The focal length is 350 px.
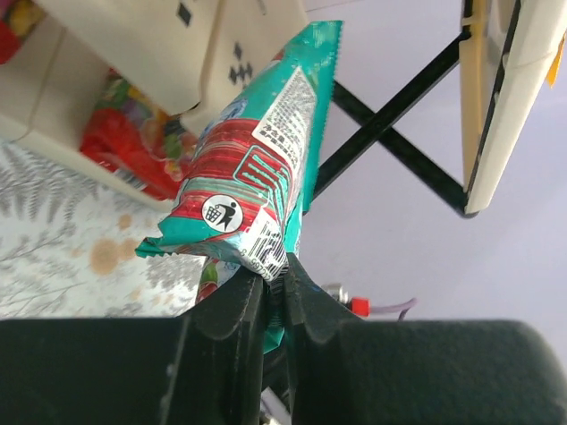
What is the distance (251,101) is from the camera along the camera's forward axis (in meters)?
0.130

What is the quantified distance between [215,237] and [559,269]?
709 millimetres

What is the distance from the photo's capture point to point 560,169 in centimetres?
60.6

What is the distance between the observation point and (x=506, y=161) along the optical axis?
26.7 centimetres

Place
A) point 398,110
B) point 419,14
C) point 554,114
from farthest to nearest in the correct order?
point 419,14, point 554,114, point 398,110

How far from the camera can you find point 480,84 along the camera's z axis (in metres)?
0.403

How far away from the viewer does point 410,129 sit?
2.315 feet

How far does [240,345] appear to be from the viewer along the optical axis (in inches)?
2.52

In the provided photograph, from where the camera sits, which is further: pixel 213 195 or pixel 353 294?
pixel 353 294

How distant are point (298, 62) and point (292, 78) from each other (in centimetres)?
1.3

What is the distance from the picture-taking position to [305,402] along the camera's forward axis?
64mm

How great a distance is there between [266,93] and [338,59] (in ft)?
2.280

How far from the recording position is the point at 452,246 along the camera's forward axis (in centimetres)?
66.9

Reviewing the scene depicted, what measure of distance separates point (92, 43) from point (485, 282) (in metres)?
0.694

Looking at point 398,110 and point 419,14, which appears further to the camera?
point 419,14

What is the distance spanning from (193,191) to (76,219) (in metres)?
0.373

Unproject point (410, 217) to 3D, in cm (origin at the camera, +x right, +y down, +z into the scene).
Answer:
(25.2, 1.1, 70.3)

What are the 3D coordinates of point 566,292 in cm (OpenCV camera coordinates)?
(48.0, 13.5, 59.5)

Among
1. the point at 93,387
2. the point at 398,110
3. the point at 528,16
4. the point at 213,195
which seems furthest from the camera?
the point at 398,110

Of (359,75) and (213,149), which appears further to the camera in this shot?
(359,75)

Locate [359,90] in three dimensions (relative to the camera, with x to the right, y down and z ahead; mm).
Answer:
(160, -255, 740)

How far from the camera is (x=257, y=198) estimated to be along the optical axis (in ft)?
0.346
